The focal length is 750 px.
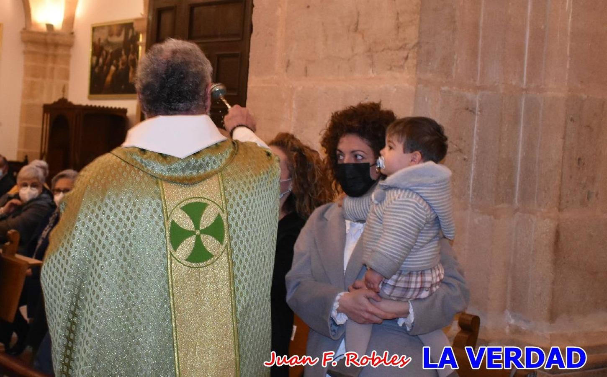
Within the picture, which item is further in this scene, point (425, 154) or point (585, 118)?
point (585, 118)

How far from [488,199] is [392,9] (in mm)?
1055

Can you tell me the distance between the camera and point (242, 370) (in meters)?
2.09

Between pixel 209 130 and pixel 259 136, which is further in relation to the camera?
pixel 259 136

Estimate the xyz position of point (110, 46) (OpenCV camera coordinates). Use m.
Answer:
(-2.92, -2.14, 11.30)

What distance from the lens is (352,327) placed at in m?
2.22

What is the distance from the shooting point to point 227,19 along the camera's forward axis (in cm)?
507

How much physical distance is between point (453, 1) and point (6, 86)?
10.4 m

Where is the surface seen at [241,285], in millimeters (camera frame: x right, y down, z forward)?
(-171, 270, 2072)

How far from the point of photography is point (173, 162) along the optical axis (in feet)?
6.47

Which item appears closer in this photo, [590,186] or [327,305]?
[327,305]

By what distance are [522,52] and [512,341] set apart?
1447 mm

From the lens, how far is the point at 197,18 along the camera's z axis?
5141 mm

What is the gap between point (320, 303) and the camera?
2246 millimetres

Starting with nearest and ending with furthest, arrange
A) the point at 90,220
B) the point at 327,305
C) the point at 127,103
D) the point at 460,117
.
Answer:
the point at 90,220 < the point at 327,305 < the point at 460,117 < the point at 127,103

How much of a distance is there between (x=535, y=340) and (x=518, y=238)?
0.50m

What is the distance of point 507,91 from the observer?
12.3 feet

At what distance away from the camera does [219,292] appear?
2031 millimetres

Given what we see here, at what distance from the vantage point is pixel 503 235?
373cm

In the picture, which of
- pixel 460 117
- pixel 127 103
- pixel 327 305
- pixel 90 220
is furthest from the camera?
pixel 127 103

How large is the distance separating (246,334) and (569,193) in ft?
7.27

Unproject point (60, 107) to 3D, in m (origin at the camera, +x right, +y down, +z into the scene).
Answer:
(-3.63, -1.21, 11.16)

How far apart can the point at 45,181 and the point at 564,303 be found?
4192mm
